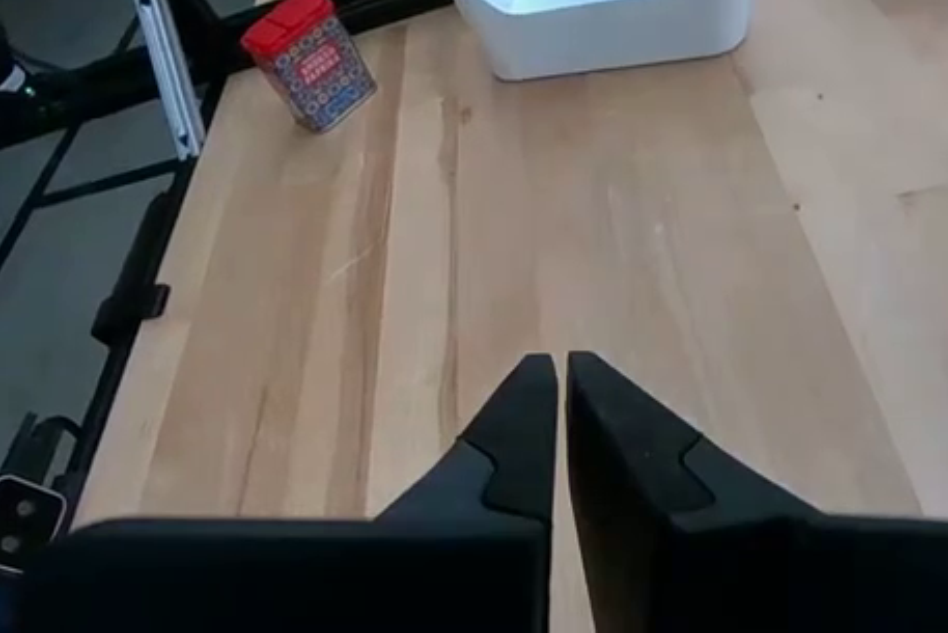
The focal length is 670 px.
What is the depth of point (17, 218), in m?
2.285
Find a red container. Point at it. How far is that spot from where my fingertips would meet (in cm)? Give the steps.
Where the fingertips would meet: pixel (557, 375), depth ≈ 10.9 cm
Red container: pixel (297, 42), depth ≈ 47.9 cm
Forward = object depth - fingertip depth = 47.9 - 10.9 = 37.0 cm
Right of the fingertips ≈ -15.0 cm
Down from the fingertips ≈ -17.4 cm
Straight-line distance = √(forward² + right² + down²) = √(37.0² + (-15.0)² + (-17.4)²) = 43.6 cm
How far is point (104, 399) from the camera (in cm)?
42.5
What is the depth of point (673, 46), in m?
0.437
